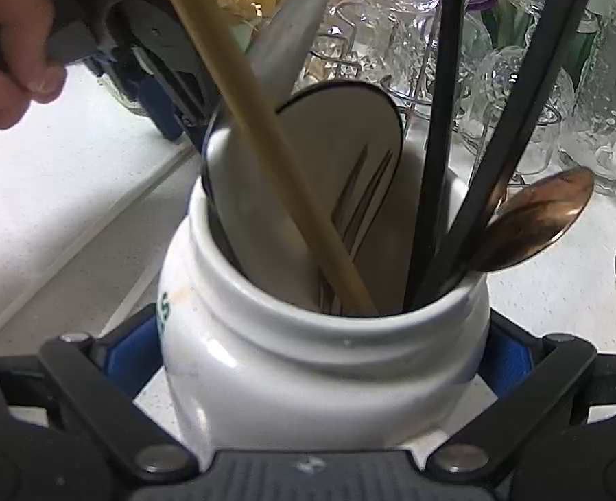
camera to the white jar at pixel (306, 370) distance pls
8.8 cm.
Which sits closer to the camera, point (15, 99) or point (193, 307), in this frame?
Point (193, 307).
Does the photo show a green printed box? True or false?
False.
